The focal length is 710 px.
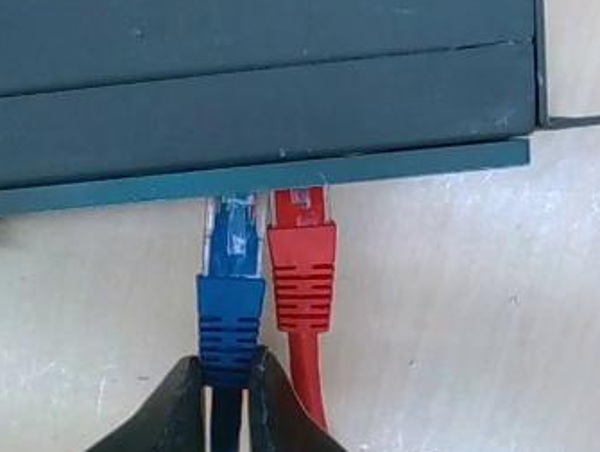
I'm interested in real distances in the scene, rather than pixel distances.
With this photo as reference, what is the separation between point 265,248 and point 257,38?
0.044 meters

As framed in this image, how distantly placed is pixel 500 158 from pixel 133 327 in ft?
0.324

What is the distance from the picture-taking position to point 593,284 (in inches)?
7.25

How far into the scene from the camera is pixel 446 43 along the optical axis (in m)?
0.133

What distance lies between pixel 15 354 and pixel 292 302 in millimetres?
79

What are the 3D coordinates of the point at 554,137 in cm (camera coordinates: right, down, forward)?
(6.2, -2.1, 18.0)

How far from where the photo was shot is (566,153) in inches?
7.12

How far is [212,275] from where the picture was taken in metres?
0.139

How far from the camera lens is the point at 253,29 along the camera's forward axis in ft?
0.432

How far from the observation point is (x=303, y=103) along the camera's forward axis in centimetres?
13.4

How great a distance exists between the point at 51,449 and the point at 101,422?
16 millimetres

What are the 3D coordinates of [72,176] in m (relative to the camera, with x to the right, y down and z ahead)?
(-0.044, -0.009, 0.134)

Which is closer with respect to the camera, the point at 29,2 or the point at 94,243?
the point at 29,2

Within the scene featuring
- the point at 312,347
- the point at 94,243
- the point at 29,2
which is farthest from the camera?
the point at 94,243

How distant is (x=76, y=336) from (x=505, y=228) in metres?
0.113

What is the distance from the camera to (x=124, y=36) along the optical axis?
13.1 cm

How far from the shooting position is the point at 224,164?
136 mm

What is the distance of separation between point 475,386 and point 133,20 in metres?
0.123

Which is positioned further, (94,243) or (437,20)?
(94,243)

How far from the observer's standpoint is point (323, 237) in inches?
5.87

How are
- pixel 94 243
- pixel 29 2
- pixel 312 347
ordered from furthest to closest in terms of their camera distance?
1. pixel 94 243
2. pixel 312 347
3. pixel 29 2

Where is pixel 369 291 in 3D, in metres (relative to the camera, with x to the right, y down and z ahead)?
(0.018, 0.017, 0.182)

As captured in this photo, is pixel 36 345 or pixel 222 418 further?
pixel 36 345
